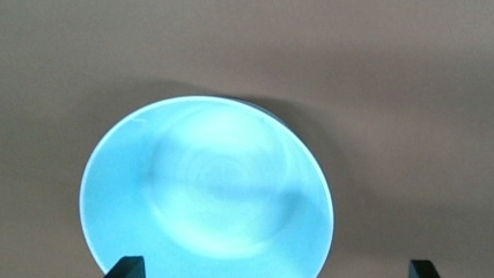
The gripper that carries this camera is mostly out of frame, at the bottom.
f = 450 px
Input: how far ahead of the gripper tips is the blue bowl @ [205, 210] along its axis
Answer in a sentence.
Output: The blue bowl @ [205, 210] lies ahead of the gripper tips, along the gripper axis, by 8.7 centimetres.
Input: Exercise: find the lateral displacement from the fingertips to the blue bowl @ [205, 210]. Answer in a sentence.
Output: The left-right offset of the blue bowl @ [205, 210] with respect to the end effector is 4.8 centimetres to the left.
